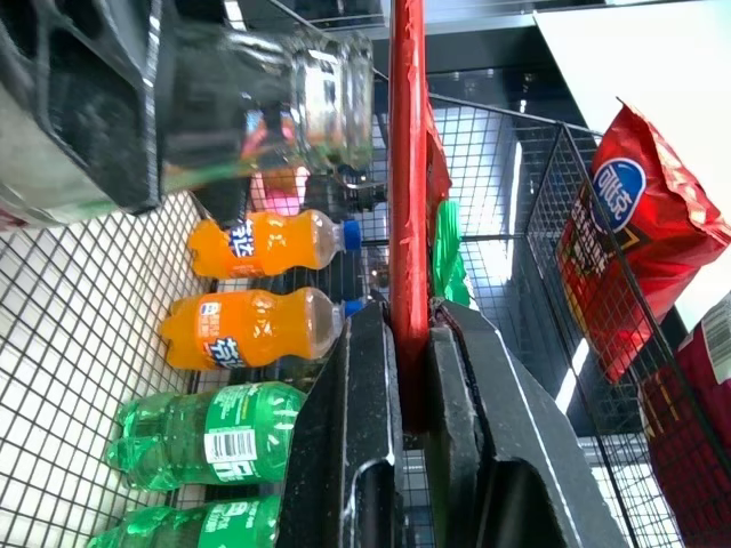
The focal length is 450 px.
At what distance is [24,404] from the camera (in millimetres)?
215

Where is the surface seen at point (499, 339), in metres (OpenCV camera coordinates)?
(0.023, 0.011, 0.075)

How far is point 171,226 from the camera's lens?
391 mm

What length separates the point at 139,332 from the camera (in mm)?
329

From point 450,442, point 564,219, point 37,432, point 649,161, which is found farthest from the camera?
point 564,219

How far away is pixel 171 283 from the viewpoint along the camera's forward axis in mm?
380

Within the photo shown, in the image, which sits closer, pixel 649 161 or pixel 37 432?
pixel 37 432

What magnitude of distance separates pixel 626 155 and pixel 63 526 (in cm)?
43.0

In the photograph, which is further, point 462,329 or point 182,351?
point 182,351

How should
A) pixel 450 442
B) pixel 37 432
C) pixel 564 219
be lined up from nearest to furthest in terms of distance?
pixel 450 442 < pixel 37 432 < pixel 564 219

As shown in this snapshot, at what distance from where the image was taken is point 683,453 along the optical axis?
26.7 cm

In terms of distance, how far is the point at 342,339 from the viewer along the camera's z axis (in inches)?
3.07

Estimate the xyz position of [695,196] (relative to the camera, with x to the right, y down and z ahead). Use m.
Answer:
(0.222, -0.050, 0.297)

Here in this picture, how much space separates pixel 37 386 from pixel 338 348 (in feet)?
0.731

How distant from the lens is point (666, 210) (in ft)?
0.996

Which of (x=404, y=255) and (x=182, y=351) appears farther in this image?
(x=182, y=351)

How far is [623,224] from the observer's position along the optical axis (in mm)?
332

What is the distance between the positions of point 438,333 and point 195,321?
11.88 inches

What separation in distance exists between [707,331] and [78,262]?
14.40 inches

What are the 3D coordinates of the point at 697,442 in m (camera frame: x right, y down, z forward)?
(0.190, 0.097, 0.252)

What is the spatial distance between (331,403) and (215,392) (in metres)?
0.251

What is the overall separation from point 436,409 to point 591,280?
36.2 cm

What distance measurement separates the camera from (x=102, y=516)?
0.885 ft
